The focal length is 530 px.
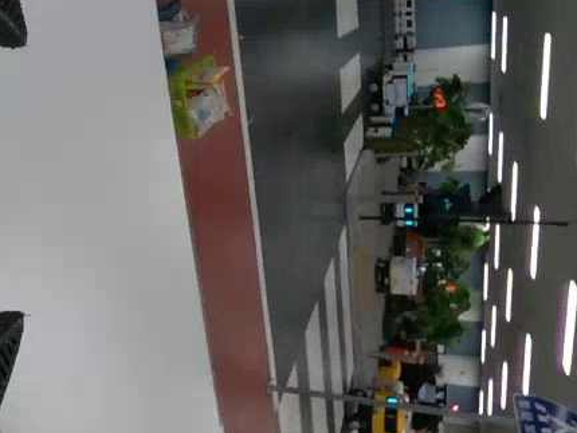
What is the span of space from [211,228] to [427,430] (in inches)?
316.97

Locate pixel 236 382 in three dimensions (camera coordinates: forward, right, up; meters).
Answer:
(3.146, -0.308, -0.971)

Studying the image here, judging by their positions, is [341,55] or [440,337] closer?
[341,55]

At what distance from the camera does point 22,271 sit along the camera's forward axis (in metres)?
0.34

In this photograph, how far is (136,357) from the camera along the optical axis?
0.49 m

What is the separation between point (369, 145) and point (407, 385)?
4.32 meters

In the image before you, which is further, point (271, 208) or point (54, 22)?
point (271, 208)

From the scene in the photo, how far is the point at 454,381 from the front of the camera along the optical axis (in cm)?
1229.0

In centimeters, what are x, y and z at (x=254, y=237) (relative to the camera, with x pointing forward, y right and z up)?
(340.2, -22.5, -13.4)

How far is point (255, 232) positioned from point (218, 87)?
4.909ft

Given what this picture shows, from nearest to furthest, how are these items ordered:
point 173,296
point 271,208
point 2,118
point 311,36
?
1. point 2,118
2. point 173,296
3. point 271,208
4. point 311,36

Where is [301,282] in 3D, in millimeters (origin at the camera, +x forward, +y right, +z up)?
(4656, 100, -562)

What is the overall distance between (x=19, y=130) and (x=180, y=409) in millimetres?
371

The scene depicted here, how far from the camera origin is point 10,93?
0.32m

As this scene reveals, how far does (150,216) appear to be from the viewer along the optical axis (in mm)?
505

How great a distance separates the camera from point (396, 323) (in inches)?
429.45

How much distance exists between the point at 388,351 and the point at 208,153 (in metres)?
7.51

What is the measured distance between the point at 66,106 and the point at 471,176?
1235.6 cm

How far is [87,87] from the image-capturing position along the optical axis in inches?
15.81

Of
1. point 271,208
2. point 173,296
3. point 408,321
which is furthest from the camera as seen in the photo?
point 408,321

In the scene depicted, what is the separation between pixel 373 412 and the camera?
23.920 feet

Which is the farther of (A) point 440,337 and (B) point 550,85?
(A) point 440,337

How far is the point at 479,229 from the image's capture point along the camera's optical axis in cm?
1295.6
